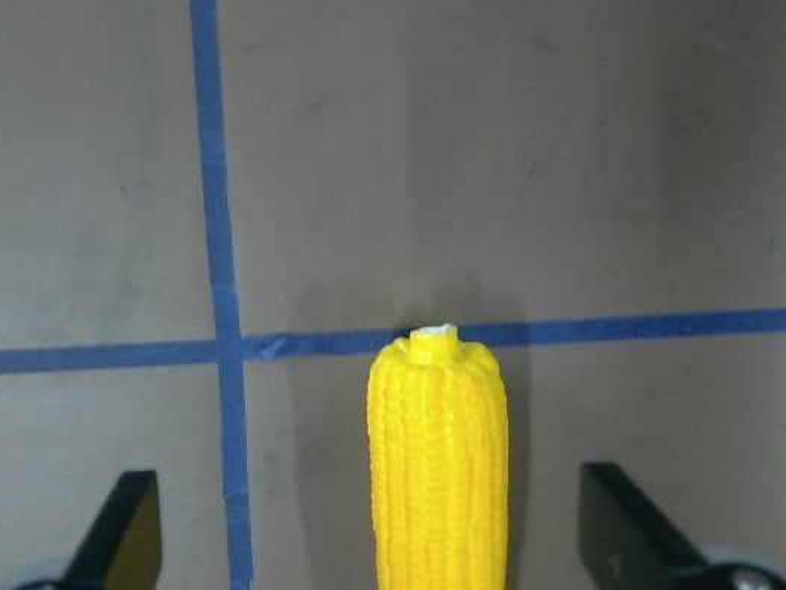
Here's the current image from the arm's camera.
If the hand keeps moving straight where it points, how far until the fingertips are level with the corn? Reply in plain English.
Projected onto the approach axis, the distance from the fingertips to the corn comes to 0.077 metres.
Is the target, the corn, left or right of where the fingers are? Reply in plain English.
Relative to the gripper, the corn is on the right.
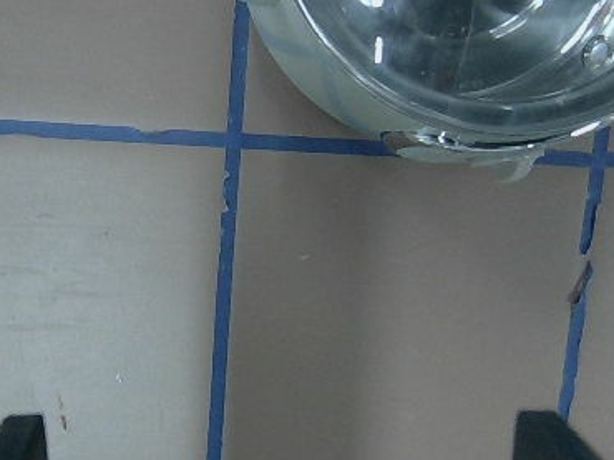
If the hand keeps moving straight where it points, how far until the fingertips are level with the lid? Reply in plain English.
Projected onto the approach axis, the distance from the fingertips to the lid comes to 0.313 metres.
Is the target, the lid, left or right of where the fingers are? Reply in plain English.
Relative to the gripper, the lid is on the right.
